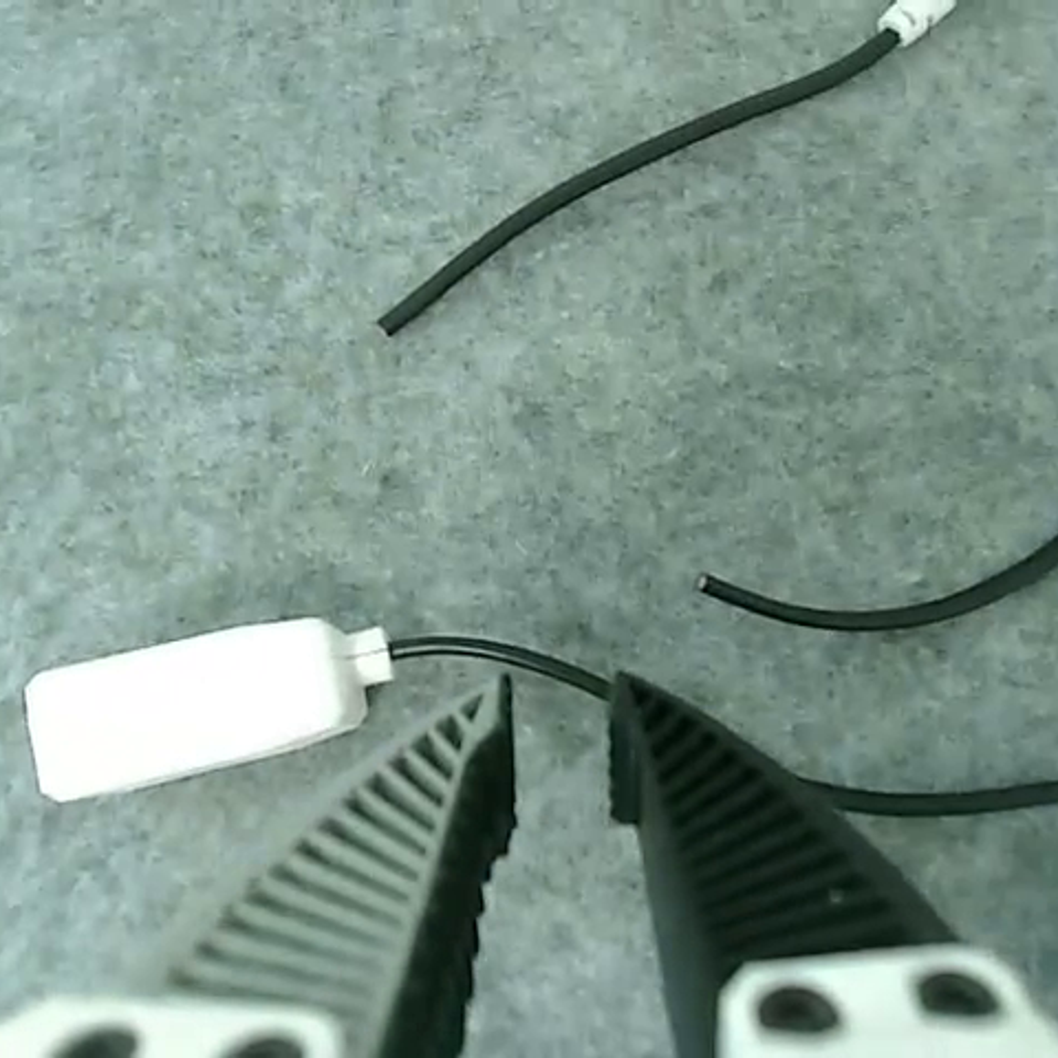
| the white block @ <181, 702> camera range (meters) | 0.163 |
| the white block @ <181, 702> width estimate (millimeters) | 22 |
